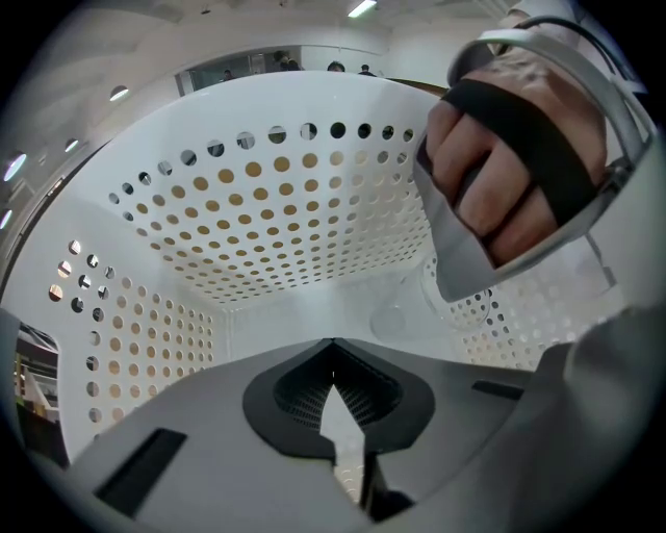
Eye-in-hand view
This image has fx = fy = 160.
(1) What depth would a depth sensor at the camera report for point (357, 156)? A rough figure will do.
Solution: 9 centimeters.
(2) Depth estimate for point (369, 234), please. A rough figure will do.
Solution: 15 centimeters.
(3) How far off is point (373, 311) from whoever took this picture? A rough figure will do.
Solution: 20 centimeters.
